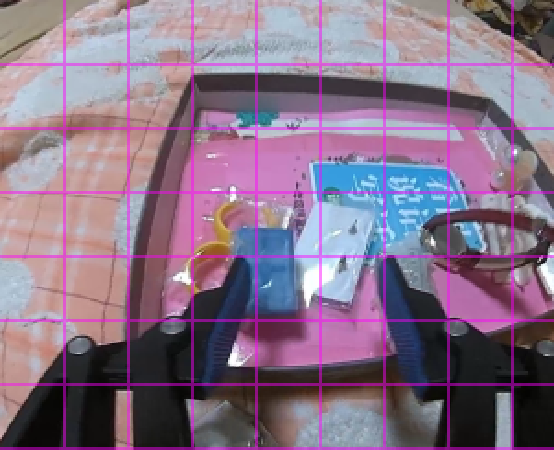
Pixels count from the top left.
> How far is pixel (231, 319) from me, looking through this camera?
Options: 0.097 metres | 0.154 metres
0.097 metres
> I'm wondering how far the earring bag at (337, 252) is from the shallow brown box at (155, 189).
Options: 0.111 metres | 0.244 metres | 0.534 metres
0.111 metres
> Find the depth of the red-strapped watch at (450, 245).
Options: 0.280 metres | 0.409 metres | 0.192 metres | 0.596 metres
0.192 metres
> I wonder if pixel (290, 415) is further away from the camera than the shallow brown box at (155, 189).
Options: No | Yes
No
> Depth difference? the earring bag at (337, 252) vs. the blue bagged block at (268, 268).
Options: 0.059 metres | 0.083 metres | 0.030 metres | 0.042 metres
0.030 metres
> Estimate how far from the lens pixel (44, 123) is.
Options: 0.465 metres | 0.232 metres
0.232 metres
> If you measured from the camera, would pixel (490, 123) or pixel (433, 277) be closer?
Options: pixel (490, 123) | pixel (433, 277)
pixel (433, 277)
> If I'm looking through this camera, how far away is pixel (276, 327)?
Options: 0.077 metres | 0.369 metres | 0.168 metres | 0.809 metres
0.168 metres
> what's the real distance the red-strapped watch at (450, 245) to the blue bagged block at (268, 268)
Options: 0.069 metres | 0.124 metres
0.124 metres
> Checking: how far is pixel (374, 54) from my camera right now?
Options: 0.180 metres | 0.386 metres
0.386 metres
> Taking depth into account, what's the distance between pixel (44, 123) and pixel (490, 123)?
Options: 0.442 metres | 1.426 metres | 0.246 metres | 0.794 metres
0.442 metres
